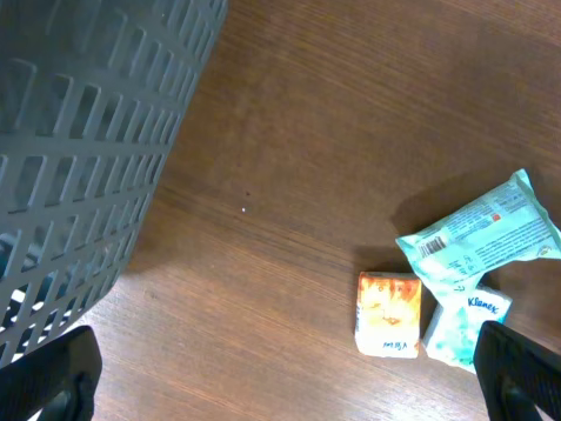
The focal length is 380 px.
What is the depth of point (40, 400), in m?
0.076
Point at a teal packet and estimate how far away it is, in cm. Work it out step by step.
Pixel: (499, 232)
Opposite edges: (423, 282), (547, 212)
Apparent size = sqrt((547 - 423)**2 + (282 - 212)**2) = 142 px
Actual size ~ 11.6 cm
Distance = focal length * actual size / apparent size = 380 * 11.6 / 142 = 31.0 cm
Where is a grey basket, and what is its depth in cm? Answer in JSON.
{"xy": [55, 78], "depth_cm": 16.4}
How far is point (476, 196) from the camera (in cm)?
35.2
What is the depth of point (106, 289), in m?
0.358
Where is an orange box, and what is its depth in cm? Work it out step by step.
Pixel: (389, 292)
Opposite edges: (386, 357), (390, 273)
Apparent size = sqrt((390 - 386)**2 + (357 - 273)**2) = 84 px
Actual size ~ 7.8 cm
Distance = focal length * actual size / apparent size = 380 * 7.8 / 84 = 35.3 cm
